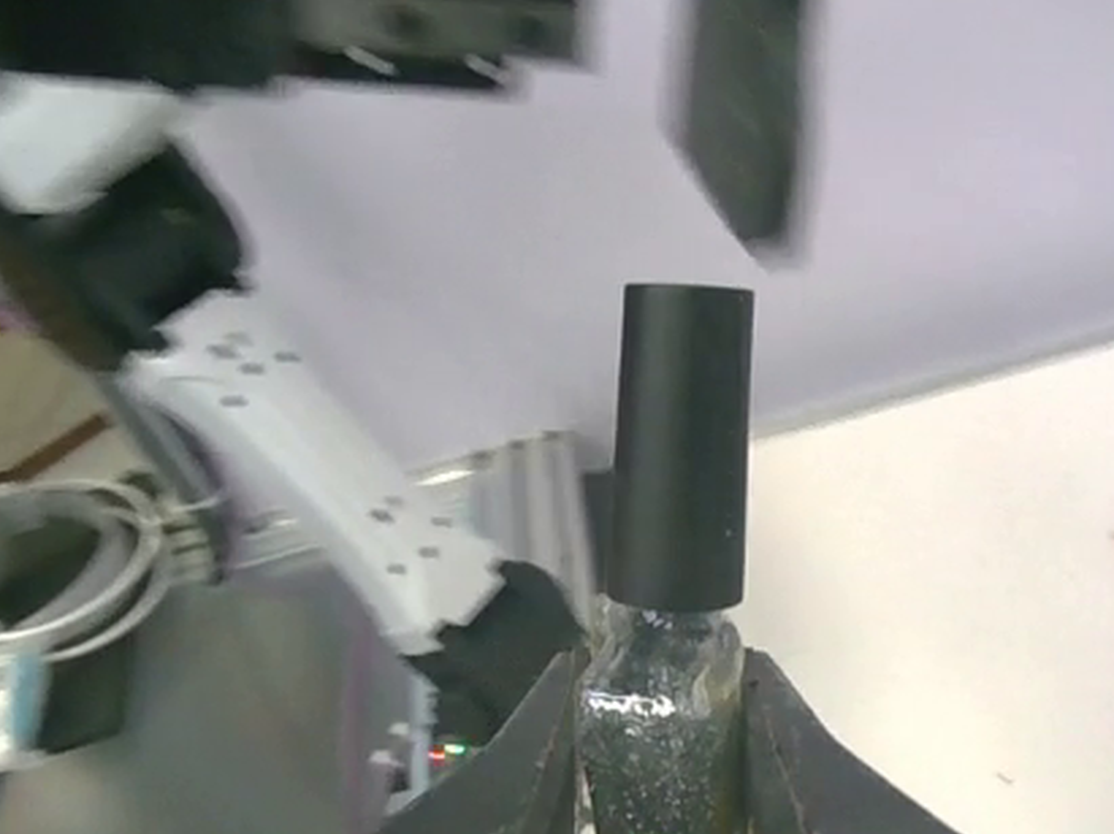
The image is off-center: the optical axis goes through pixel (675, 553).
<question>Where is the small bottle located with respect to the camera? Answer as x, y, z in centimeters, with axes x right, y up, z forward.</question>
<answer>(-0.2, -1.5, 10.6)</answer>
